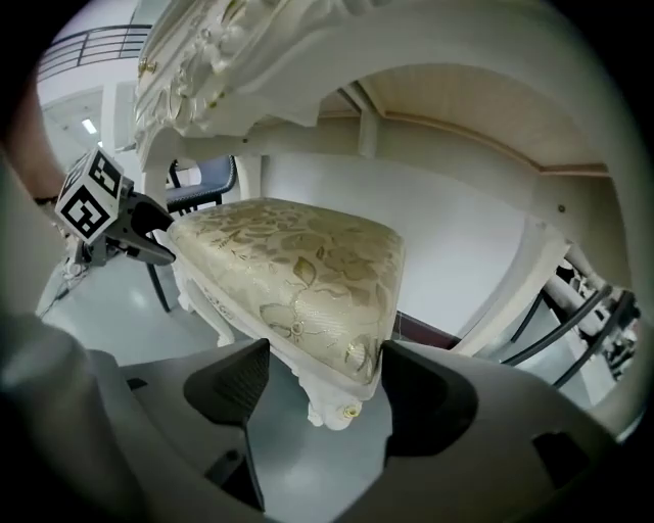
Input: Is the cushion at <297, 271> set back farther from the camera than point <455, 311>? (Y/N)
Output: N.
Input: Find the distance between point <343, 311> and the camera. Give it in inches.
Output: 3.8 in.
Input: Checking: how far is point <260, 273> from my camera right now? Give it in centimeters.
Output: 11.1 cm.
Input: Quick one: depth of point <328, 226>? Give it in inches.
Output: 6.8 in.
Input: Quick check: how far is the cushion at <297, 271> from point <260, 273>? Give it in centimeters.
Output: 2.9 cm.
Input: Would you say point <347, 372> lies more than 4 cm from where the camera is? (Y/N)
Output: Y.
